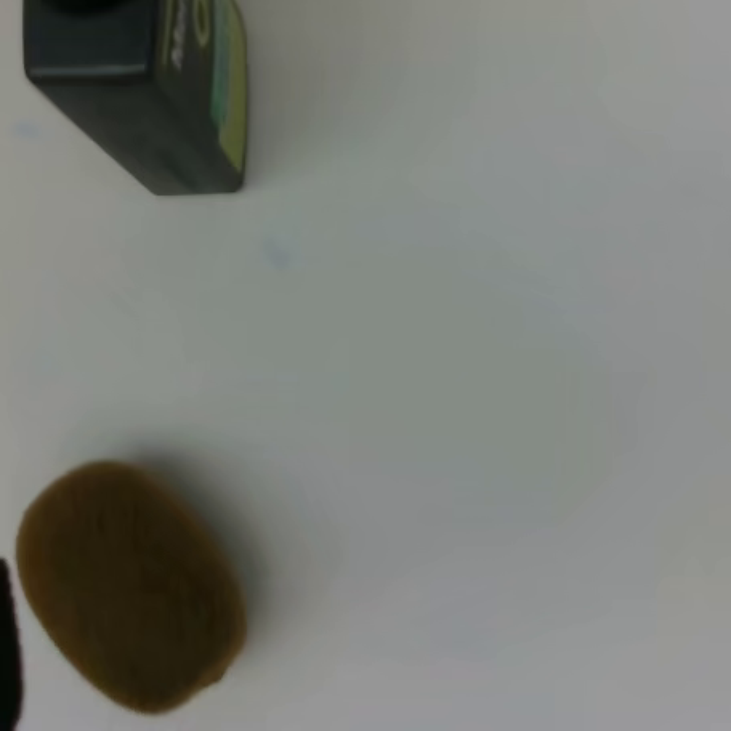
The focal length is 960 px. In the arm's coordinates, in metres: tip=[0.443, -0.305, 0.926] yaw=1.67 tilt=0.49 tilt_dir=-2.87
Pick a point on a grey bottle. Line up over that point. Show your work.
Grey bottle: at (143, 74)
Spot straight below the gripper: (413, 496)
Error right in the picture: about -0.062 m
Error up in the picture: about 0.108 m
Picture right, in the arm's axes = (cos(yaw), sin(yaw)) = (cos(1.67), sin(1.67)) = (-0.099, 0.995)
Picture up, in the arm's axes = (-sin(yaw), cos(yaw)) = (-0.995, -0.099)
Move = error right * picture right + error up * picture up = -0.062 * (-0.099, 0.995) + 0.108 * (-0.995, -0.099) = (-0.101, -0.072) m
Target = tip + move = (0.443, -0.305) + (-0.101, -0.072) = (0.342, -0.377) m
Length of the move = sqrt((-0.101)^2 + (-0.072)^2) = 0.124 m
Already lined up (within 0.02 m)? 0.124 >= 0.02, so no
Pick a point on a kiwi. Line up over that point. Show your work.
Kiwi: at (133, 589)
Spot straight below the gripper: (413, 496)
Error right in the picture: about -0.084 m
Error up in the picture: about -0.026 m
Picture right, in the arm's axes = (cos(yaw), sin(yaw)) = (cos(1.67), sin(1.67)) = (-0.099, 0.995)
Picture up, in the arm's axes = (-sin(yaw), cos(yaw)) = (-0.995, -0.099)
Move = error right * picture right + error up * picture up = -0.084 * (-0.099, 0.995) + (-0.026) * (-0.995, -0.099) = (0.034, -0.081) m
Target = tip + move = (0.443, -0.305) + (0.034, -0.081) = (0.477, -0.386) m
Length of the move = sqrt(0.034^2 + (-0.081)^2) = 0.088 m
Already lined up (within 0.02 m)? 0.088 >= 0.02, so no
